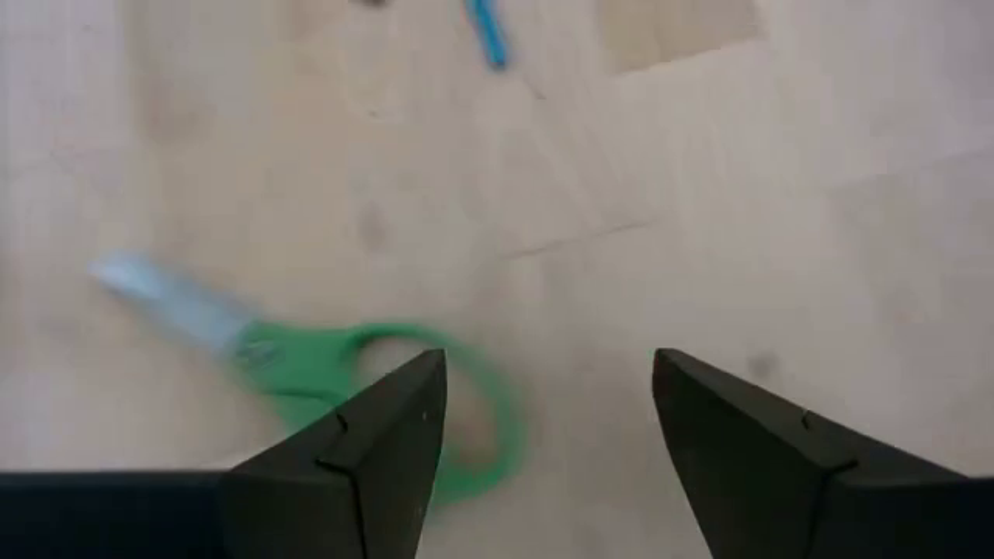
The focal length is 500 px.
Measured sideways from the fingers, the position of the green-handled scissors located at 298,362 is 6.4 cm left.
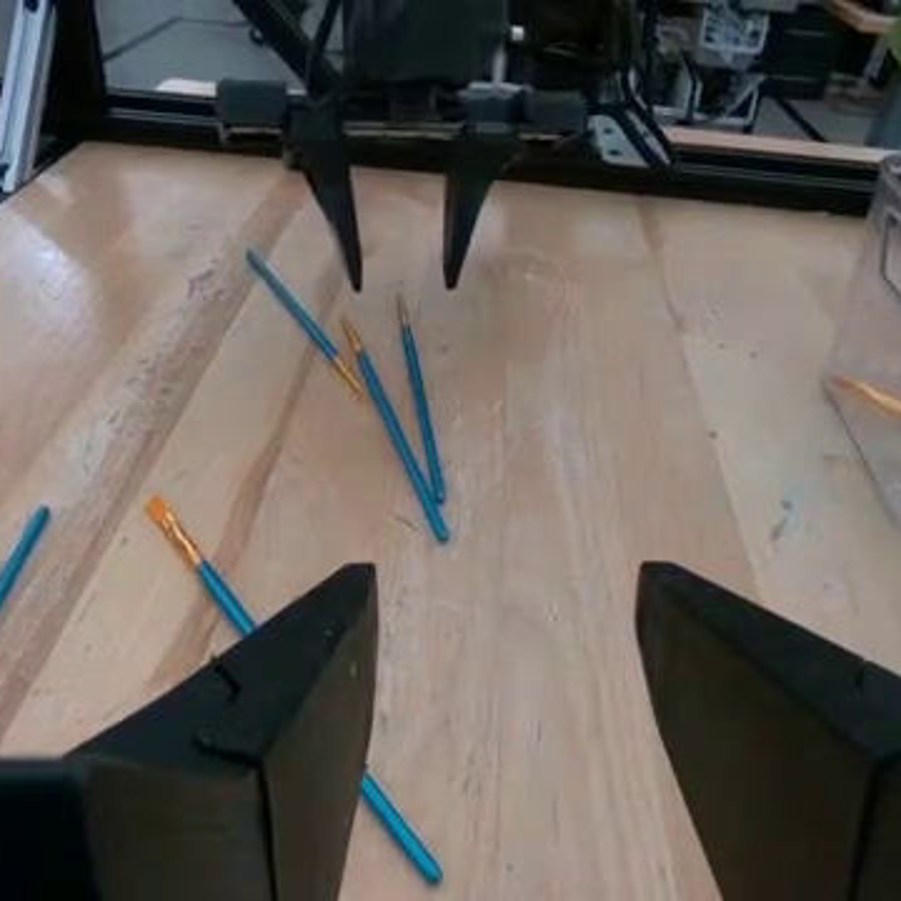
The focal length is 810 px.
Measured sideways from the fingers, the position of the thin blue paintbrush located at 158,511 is 11.2 cm left.
